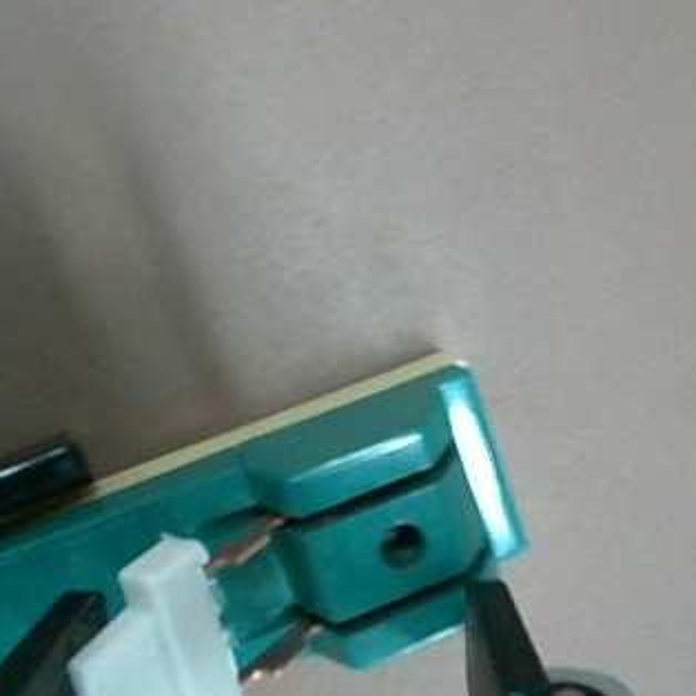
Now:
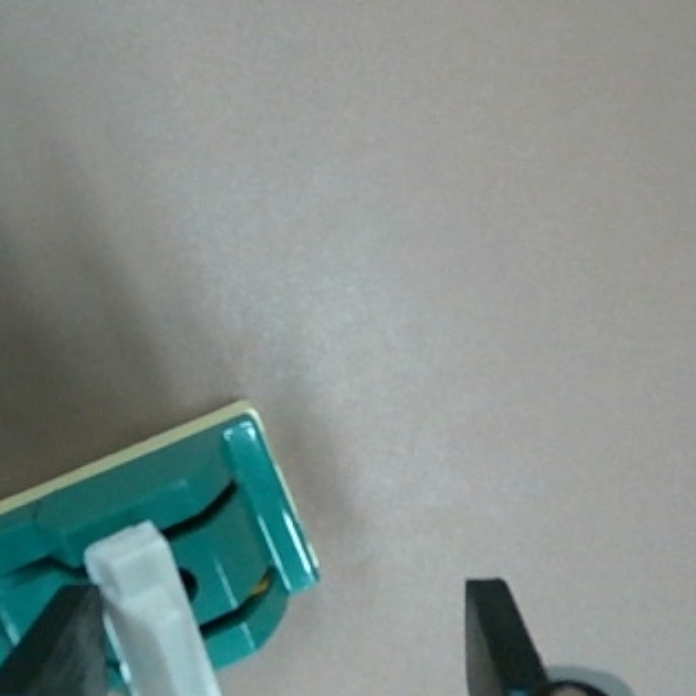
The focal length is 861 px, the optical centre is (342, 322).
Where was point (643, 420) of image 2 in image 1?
out of view
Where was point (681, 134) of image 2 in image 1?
out of view
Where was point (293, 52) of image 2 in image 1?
out of view
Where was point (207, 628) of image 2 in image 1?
[429, 592]
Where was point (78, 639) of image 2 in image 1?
on the gripper
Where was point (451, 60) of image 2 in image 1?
out of view
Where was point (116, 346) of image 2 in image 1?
[310, 288]
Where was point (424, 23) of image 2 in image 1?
out of view
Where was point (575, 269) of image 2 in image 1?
out of view
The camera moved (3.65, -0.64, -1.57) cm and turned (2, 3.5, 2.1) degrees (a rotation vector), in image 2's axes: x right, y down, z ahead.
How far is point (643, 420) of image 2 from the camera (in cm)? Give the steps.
Same point in image 1: out of view, so can't triangulate
Estimated depth ≈ 24.6 cm
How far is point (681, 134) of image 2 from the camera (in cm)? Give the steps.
Same point in image 1: out of view, so can't triangulate
Estimated depth ≈ 24.6 cm
